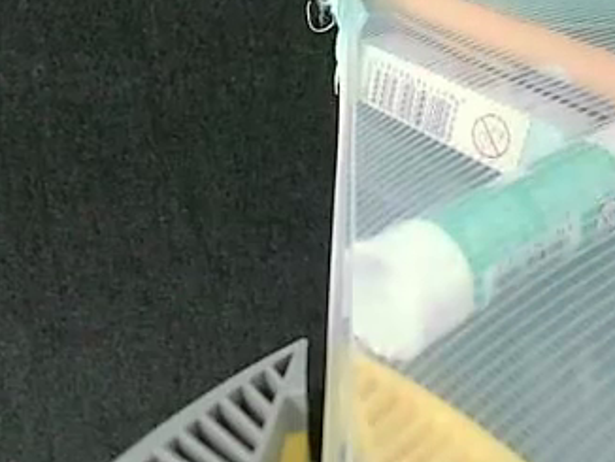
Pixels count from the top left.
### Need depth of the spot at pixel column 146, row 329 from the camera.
Depth: 10.1 in.

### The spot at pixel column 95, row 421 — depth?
Roughly 10.5 in.

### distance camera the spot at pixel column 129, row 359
Looks like 10.2 in.

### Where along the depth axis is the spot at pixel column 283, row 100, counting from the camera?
Maybe 9.4 in.

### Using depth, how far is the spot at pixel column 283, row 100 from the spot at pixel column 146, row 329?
I'd say 3.1 in.

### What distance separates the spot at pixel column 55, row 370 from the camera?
The spot at pixel column 55, row 370 sits about 10.3 in away.

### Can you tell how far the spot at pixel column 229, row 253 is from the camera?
9.9 in.

